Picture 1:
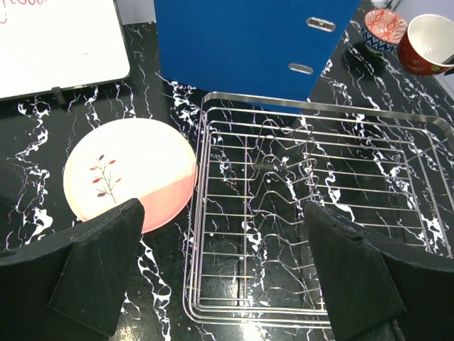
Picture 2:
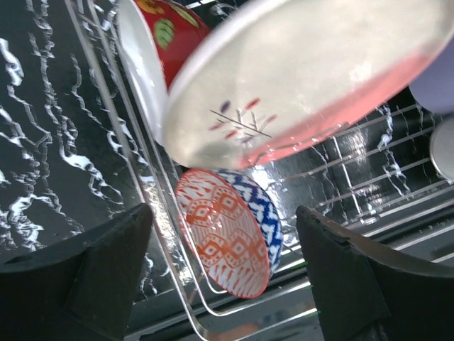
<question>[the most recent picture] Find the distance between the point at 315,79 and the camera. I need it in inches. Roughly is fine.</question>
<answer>The depth is 6 inches.</answer>
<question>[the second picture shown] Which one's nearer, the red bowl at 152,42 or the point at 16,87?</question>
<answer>The red bowl at 152,42 is nearer the lens.</answer>
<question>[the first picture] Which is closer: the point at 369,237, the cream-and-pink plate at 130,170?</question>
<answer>The closer one is the point at 369,237.</answer>
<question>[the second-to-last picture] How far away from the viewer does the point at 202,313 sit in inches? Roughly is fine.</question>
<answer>It's 15 inches away.</answer>
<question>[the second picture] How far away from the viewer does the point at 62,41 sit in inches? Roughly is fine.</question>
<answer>12 inches from the camera.</answer>
